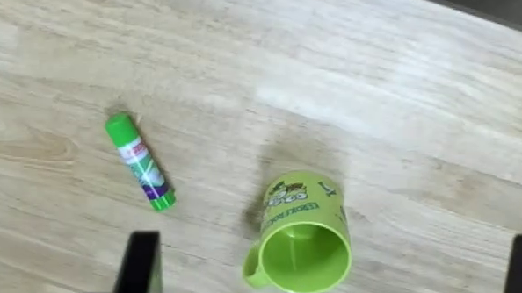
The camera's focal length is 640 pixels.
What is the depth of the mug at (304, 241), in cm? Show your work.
Real span ≈ 12.0 cm
Endpoints: (289, 292), (324, 175)
Span in pixels = √((324 − 289)² + (292 − 175)²) = 122 px
Distance from the camera = focal length × real span / span in pixels = 640 × 12.0 / 122 = 63.0 cm
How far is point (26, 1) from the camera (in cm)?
59.3
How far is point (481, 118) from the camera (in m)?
0.610
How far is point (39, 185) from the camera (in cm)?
69.5
